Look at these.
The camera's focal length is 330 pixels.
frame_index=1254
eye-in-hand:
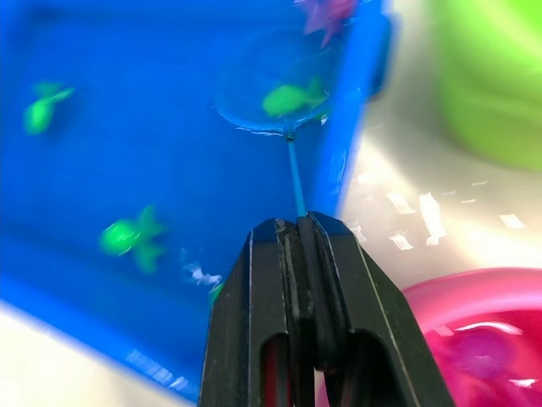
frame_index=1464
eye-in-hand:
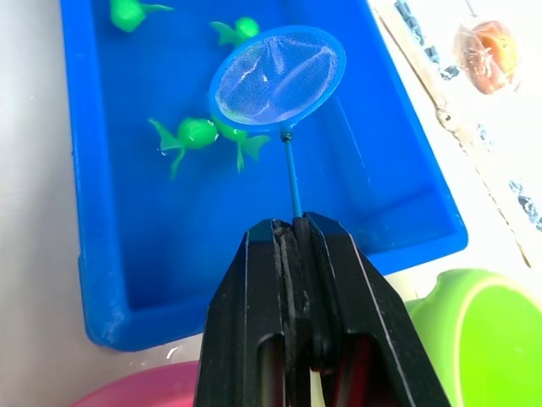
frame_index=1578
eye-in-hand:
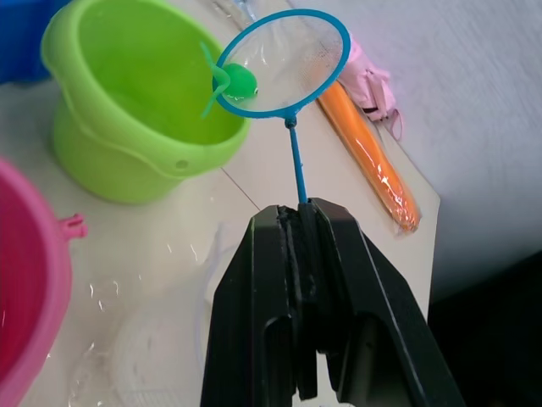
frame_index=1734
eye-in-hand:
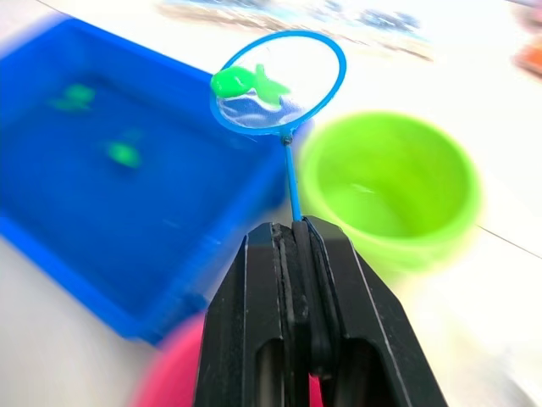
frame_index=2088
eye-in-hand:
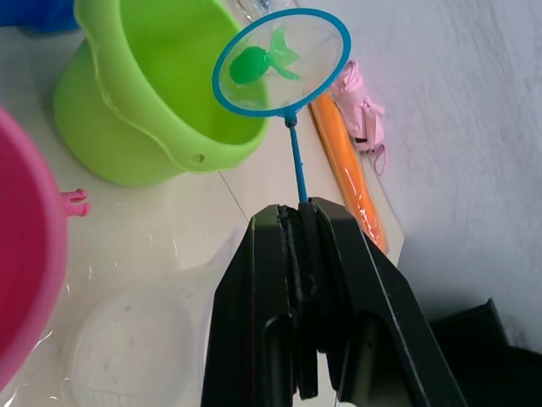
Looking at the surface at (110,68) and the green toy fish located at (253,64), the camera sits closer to the surface at (110,68).
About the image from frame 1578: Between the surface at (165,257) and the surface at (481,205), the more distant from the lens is the surface at (481,205).
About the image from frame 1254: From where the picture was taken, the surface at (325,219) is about 3 in away.
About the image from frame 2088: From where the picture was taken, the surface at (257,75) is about 7 in away.
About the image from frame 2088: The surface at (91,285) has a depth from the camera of 8 in.
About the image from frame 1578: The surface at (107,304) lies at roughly 8 in from the camera.
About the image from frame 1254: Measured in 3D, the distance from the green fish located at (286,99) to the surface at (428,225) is 4 in.
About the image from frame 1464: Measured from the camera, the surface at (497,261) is 14 in away.
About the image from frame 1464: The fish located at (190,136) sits 7 in from the camera.
